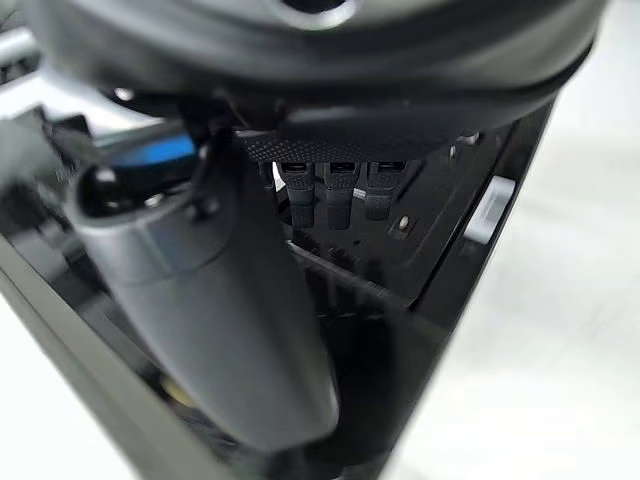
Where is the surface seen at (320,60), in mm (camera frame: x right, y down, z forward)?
(-1, -26, 43)

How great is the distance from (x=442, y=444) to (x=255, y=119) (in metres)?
0.124

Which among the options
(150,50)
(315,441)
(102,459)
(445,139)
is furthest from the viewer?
(102,459)

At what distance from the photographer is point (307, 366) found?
0.071 meters

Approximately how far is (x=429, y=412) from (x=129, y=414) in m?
0.124

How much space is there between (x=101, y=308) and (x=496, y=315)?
0.578ft

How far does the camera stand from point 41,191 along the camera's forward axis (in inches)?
5.85

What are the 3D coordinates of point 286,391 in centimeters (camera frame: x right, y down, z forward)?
(-0.8, 3.3, 6.7)

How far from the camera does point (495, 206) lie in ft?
0.598

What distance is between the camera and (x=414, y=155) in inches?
2.76

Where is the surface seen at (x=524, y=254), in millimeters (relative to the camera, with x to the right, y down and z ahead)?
(105, 6, 159)

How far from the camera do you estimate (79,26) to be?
43 mm

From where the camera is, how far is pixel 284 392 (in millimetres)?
66

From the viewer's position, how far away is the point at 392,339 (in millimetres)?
129

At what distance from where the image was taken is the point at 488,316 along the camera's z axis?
0.139 meters

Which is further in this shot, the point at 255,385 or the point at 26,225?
the point at 26,225

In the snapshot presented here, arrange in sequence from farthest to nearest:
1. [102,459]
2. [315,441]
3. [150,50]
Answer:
1. [102,459]
2. [315,441]
3. [150,50]

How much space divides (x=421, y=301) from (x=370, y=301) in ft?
0.080

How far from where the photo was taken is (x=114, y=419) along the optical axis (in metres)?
0.127

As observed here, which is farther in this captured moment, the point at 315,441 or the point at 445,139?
the point at 315,441

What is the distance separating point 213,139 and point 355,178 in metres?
0.082

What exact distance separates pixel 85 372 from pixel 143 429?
0.041 metres

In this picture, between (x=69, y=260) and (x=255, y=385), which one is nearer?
(x=255, y=385)
